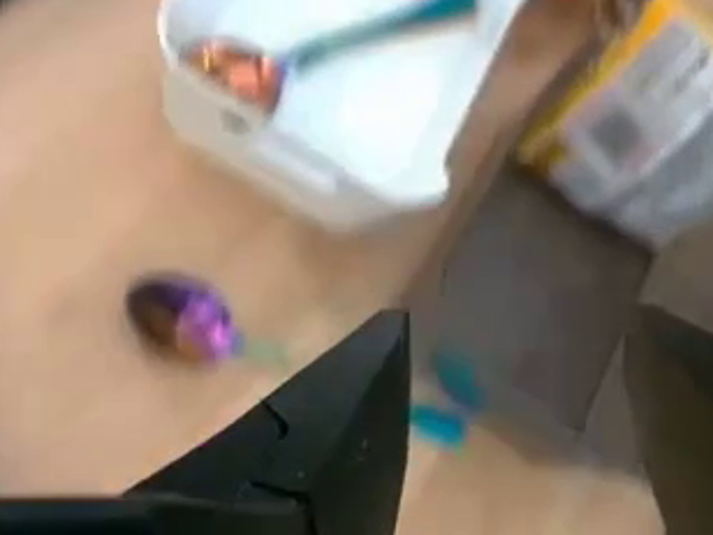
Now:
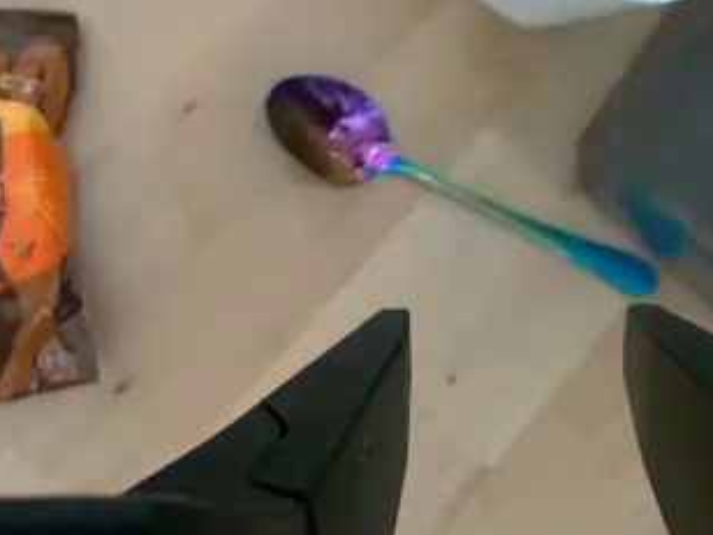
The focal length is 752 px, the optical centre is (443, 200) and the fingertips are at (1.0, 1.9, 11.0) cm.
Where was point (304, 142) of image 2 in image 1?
[161, 330]
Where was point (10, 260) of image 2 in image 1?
out of view
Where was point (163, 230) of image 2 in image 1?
[37, 408]
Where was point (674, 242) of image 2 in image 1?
[478, 397]
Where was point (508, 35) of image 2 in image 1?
[323, 241]
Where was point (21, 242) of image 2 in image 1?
out of view
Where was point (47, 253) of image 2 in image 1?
out of view
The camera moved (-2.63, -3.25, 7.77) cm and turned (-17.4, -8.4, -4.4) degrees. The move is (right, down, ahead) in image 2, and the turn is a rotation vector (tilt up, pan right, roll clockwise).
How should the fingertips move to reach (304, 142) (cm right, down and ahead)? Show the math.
Same point in image 1: (161, 330)
Lens distortion: small
Without the rotation = (161, 330) rotated by (17.4, 8.4, 4.4) degrees = (282, 82)
Disparity in y = 82 - 142 = -60 px
Pixels from centre = 82 - 200 = -118 px
Depth = (focal length * move down - pixels from centre * move ahead) / disparity = (752 * (-3.25) - (-118) * 7.77) / (-60) = (-2444 - (-916.86)) / (-60) = -1527.14 / (-60) = 25.5 cm
Right of the camera = (x - centre x) * depth / focal length = (304 - 443) * 25.5 / 752 = -4.7 cm
Down from the camera = (y - centre y) * depth / focal length = (142 - 200) * 25.5 / 752 = -2.0 cm
Offset = (right, down, depth) - fingertips = (-4.7, -2.0, 25.5) - (1.0, 1.9, 11.0) = (-5.7, -3.9, 14.5) cm
Would the fingertips close on that exact spot? no
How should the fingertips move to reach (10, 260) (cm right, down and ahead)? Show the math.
Same point in image 1: out of view, so can't triangulate
Depth by eye ≈ 22.3 cm
Right of the camera ≈ -13.0 cm
Down from the camera ≈ 1.8 cm
Offset = (right, down, depth) - fingertips = (-13.0, 1.8, 22.3) - (1.0, 1.9, 11.0) = (-14.0, -0.1, 11.3) cm
Would the fingertips close on that exact spot? no
